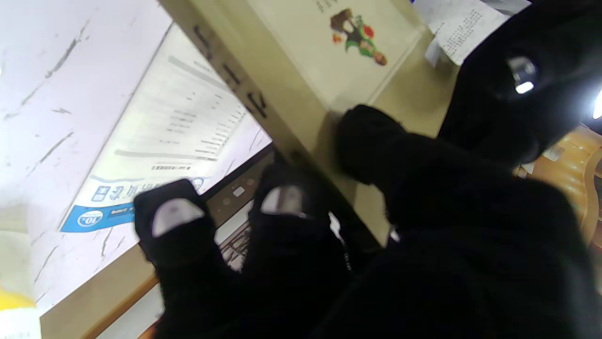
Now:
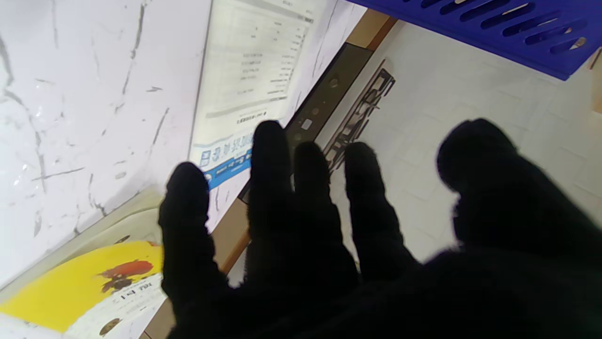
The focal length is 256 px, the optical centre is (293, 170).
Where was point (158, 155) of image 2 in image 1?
[42, 174]
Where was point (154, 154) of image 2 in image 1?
[37, 173]
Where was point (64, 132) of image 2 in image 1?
out of view
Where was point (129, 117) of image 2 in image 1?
[20, 128]
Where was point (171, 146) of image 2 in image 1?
[63, 169]
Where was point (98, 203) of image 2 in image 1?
out of view
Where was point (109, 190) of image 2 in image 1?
out of view
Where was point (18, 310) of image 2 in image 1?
out of view
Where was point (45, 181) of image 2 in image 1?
out of view
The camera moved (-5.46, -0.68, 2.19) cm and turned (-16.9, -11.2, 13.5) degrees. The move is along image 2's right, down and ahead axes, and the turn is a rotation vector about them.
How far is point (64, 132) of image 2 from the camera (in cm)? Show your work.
Same point in image 1: out of view, so can't triangulate
Estimated depth ≈ 17.5 cm
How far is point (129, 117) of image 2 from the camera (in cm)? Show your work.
Same point in image 1: (20, 128)
Lens distortion: too large to triangulate
Estimated depth ≈ 21.5 cm
